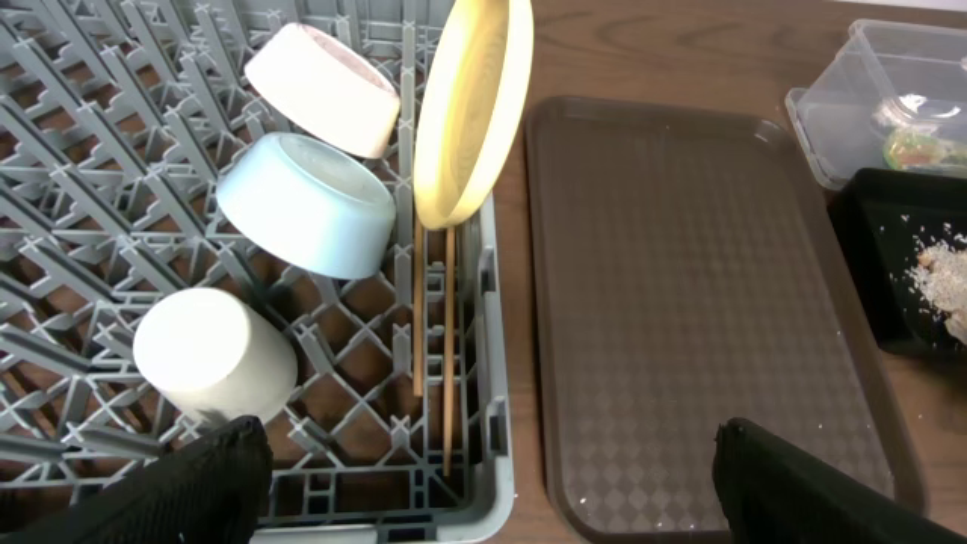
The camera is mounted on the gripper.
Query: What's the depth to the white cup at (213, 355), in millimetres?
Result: I'd estimate 255 millimetres.
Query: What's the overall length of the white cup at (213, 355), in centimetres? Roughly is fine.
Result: Estimated 10 centimetres.
